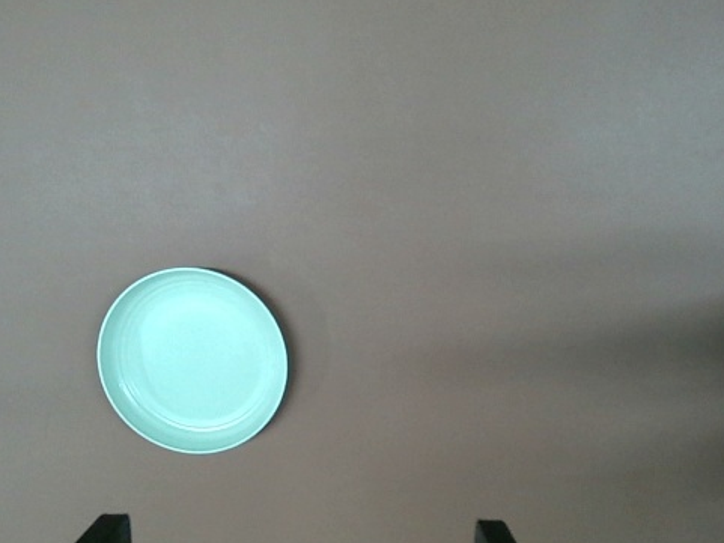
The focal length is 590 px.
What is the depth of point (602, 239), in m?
0.58
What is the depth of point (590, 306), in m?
0.60
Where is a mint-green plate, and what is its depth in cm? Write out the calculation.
Position in the image: (193, 360)
Endpoints: (124, 292), (261, 429)
Span in the image = sqrt((261 - 124)^2 + (429 - 292)^2) = 194 px
Physical span: about 20.0 cm
Depth = focal length * physical span / span in the image = 590 * 20.0 / 194 = 60.8 cm
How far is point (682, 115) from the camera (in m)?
0.56
